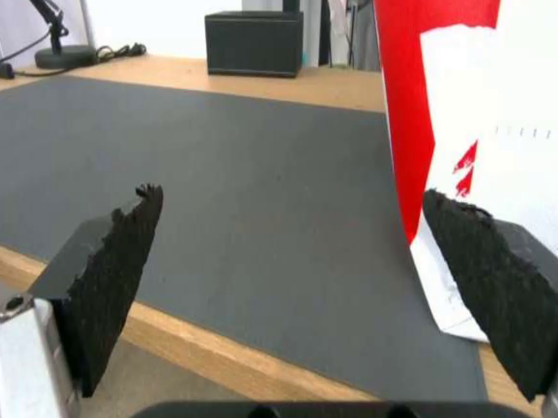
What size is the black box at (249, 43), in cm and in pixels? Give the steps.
Actual size ≈ 21.0 cm
Opposite edges: (206, 42), (302, 45)
Size in pixels = √((302 − 206)² + (45 − 42)²) = 96 px
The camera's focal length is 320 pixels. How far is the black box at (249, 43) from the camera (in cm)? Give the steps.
Depth = focal length × actual size ÷ size in pixels = 320 × 21.0 ÷ 96 = 70.0 cm
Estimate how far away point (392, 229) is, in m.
0.301
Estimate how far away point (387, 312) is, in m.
0.229
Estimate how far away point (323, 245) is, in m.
0.287
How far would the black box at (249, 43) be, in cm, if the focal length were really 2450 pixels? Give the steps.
Depth = focal length × actual size ÷ size in pixels = 2450 × 21.0 ÷ 96 = 535.9 cm
